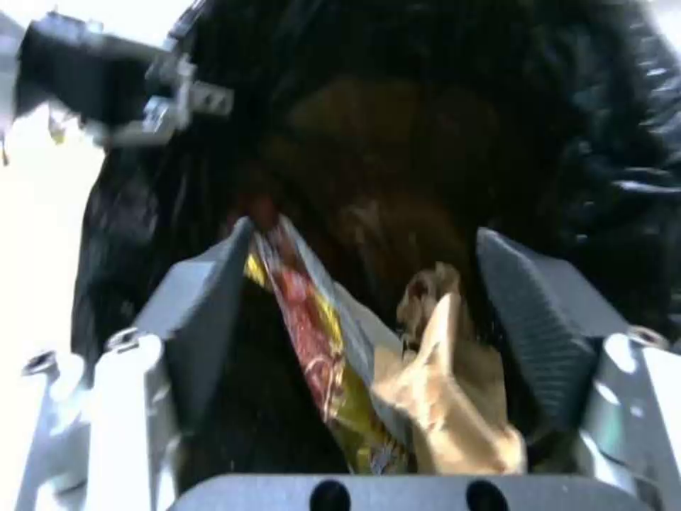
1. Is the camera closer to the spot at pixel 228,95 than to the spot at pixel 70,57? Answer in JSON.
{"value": false}
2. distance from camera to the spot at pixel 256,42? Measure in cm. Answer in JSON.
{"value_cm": 20.3}
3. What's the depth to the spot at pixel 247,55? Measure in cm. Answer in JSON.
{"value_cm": 20.6}
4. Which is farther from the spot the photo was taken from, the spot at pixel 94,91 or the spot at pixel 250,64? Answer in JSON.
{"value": "spot at pixel 250,64"}
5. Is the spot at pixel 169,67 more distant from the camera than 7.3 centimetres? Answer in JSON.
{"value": true}
